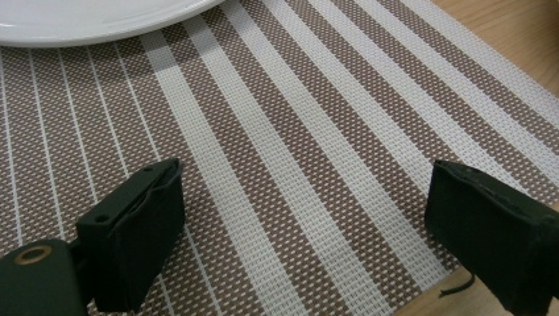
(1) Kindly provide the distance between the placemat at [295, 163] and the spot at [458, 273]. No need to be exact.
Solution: 6 cm
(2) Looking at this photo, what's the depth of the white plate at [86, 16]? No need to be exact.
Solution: 15 cm
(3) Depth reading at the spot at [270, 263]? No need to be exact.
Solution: 9 cm
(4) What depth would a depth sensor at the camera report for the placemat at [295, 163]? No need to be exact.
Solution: 11 cm
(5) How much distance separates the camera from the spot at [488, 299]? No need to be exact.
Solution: 9 cm
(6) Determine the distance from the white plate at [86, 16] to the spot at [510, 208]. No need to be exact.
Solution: 19 cm
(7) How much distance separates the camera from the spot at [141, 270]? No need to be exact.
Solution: 7 cm
